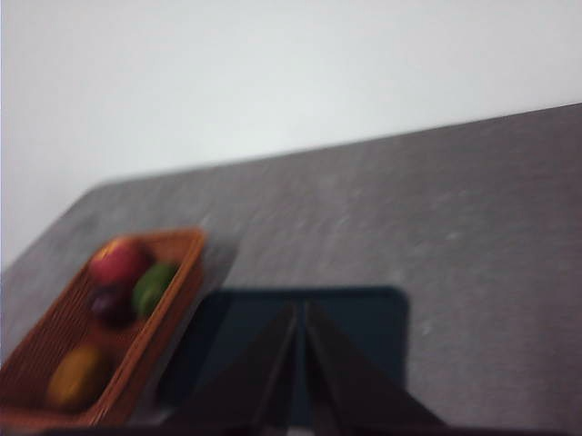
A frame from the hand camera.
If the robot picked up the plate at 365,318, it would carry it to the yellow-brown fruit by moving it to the left in the frame.
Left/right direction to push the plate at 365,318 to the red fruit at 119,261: left.
